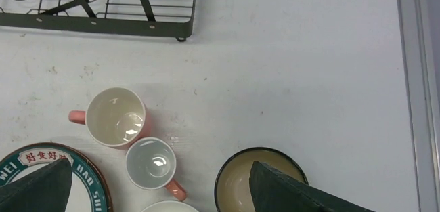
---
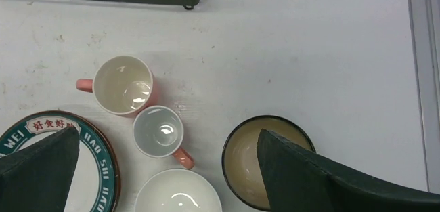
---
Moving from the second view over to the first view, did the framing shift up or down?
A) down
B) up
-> B) up
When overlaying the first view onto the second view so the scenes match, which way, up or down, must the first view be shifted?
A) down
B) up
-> B) up
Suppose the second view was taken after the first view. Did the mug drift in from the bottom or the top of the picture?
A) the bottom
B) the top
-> A) the bottom
